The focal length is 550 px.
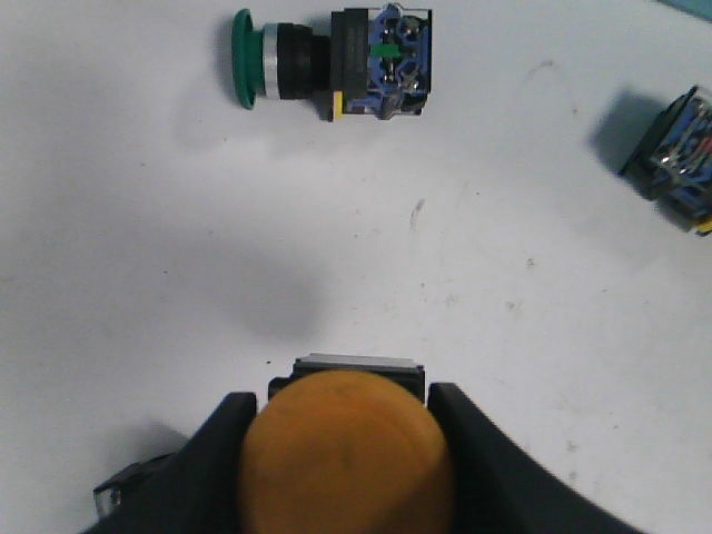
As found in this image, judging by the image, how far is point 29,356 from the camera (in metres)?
0.249

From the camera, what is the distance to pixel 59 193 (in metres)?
0.252

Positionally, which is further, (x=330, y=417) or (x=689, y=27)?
(x=689, y=27)

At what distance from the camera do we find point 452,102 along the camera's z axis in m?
0.250

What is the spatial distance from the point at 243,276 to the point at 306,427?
16.7 cm

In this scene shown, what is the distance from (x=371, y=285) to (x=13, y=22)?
0.203 m

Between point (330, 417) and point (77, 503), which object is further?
point (77, 503)

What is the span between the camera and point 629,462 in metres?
0.248

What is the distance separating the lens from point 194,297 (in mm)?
250

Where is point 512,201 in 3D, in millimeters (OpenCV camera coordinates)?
(71, -20, 250)

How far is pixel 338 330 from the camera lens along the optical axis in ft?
0.817

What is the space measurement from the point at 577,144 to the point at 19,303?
0.262 metres

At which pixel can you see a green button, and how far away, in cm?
[335,66], 21.8 cm

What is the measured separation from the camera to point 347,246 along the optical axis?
252 mm

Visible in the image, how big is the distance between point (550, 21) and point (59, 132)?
227 mm

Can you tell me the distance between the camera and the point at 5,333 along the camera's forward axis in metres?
0.250

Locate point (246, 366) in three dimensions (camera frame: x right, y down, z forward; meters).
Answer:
(-0.050, 0.055, 0.248)

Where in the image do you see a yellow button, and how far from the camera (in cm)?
[347,454], 8.8 cm
